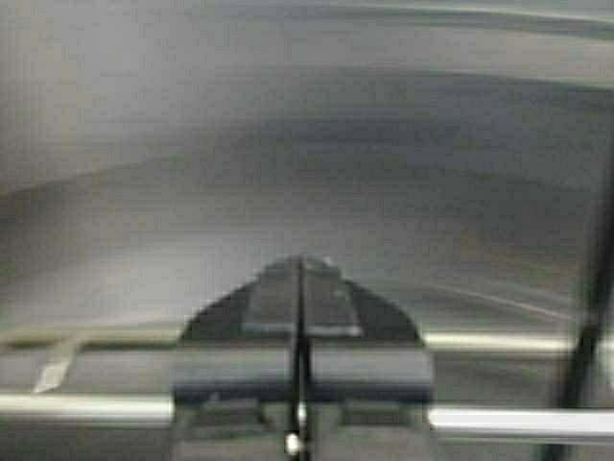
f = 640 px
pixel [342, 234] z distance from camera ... 41 cm.
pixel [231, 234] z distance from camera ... 41 cm.
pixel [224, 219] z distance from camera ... 40 cm.
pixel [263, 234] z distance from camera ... 41 cm.
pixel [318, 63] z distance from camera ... 36 cm.
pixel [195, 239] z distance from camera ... 41 cm.
